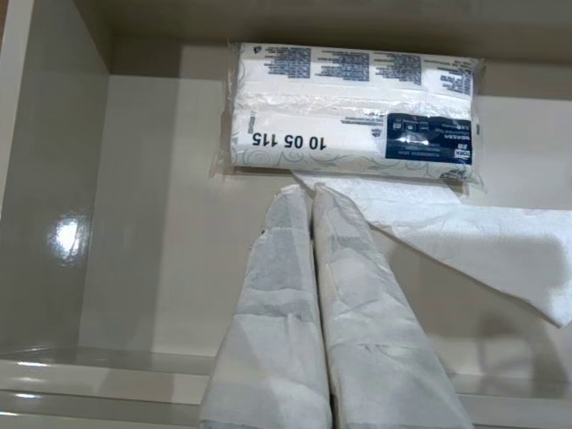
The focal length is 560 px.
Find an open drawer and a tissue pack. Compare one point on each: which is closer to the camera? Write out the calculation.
Open drawer: at (47, 200), depth ≈ 37.3 cm
Tissue pack: at (354, 111), depth ≈ 43.6 cm
Compare the depths: 37.3 < 43.6
Answer: open drawer
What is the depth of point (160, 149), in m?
0.472
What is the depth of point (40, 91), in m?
0.349
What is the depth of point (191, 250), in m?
0.456
